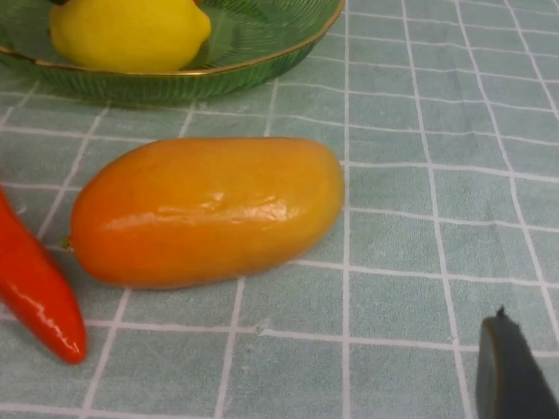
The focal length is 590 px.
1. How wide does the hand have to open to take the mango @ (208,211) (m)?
Probably around 0.063 m.
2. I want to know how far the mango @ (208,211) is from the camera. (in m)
Roughly 0.234 m from the viewpoint.
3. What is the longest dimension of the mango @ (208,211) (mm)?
That's around 110 mm.
